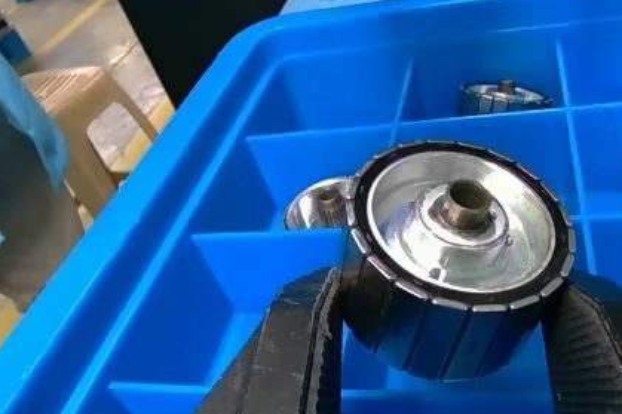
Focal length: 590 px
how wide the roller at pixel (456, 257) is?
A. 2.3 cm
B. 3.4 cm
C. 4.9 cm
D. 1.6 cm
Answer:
B
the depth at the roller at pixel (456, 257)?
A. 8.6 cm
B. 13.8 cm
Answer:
A
